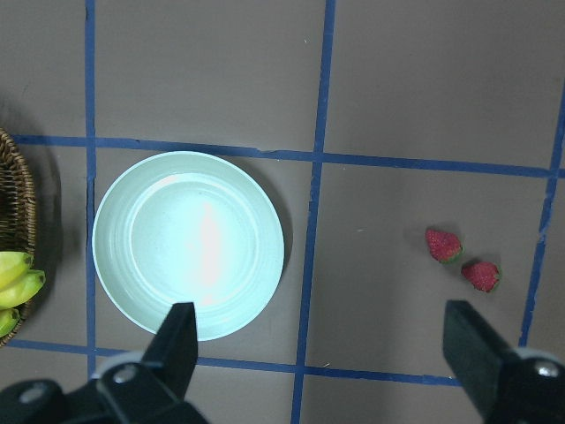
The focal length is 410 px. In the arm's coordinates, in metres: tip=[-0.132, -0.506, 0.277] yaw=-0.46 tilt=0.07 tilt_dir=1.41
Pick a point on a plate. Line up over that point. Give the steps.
Plate: pixel (187, 231)
Spot straight below the gripper: (312, 212)
Gap right in the picture ≈ -0.131 m
Gap up in the picture ≈ -0.019 m
Picture right, in the arm's axes = (cos(yaw), sin(yaw)) = (cos(-0.46), sin(-0.46)) = (0.896, -0.444)
Picture up, in the arm's axes = (-sin(yaw), cos(yaw)) = (0.444, 0.896)
Move = gap right * picture right + gap up * picture up = -0.131 * (0.896, -0.444) + (-0.019) * (0.444, 0.896) = (-0.126, 0.041) m
Goal = tip + move = (-0.132, -0.506) + (-0.126, 0.041) = (-0.258, -0.465) m
Distance to move = sqrt((-0.126)^2 + 0.041^2) = 0.133 m
Lined up before the move (within 0.02 m)? 0.133 >= 0.02, so no
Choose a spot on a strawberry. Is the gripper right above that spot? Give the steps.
Strawberry: pixel (444, 245)
Spot straight below the gripper: (312, 212)
Gap right in the picture ≈ 0.129 m
Gap up in the picture ≈ -0.031 m
Picture right, in the arm's axes = (cos(yaw), sin(yaw)) = (cos(-0.46), sin(-0.46)) = (0.896, -0.444)
Picture up, in the arm's axes = (-sin(yaw), cos(yaw)) = (0.444, 0.896)
Move = gap right * picture right + gap up * picture up = 0.129 * (0.896, -0.444) + (-0.031) * (0.444, 0.896) = (0.102, -0.085) m
Goal = tip + move = (-0.132, -0.506) + (0.102, -0.085) = (-0.030, -0.591) m
Distance to move = sqrt(0.102^2 + (-0.085)^2) = 0.133 m
Lined up (within 0.02 m)? 0.133 >= 0.02, so no
